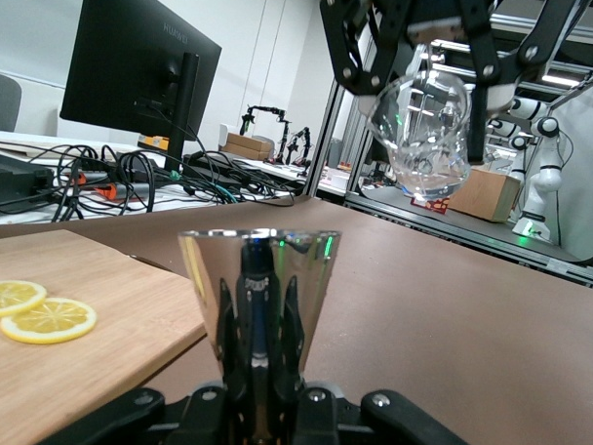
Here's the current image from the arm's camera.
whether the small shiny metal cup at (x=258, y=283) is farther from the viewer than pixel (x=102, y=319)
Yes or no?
no
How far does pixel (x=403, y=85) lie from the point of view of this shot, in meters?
Pixel (x=403, y=85) sits about 0.253 m away.
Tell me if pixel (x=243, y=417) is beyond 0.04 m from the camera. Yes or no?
yes
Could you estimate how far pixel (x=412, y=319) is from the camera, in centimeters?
Close to 51.3 cm.
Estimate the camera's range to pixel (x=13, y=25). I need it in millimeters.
It's 1986 mm away.
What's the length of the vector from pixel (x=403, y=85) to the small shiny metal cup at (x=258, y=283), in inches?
About 8.0 in, straight-line.
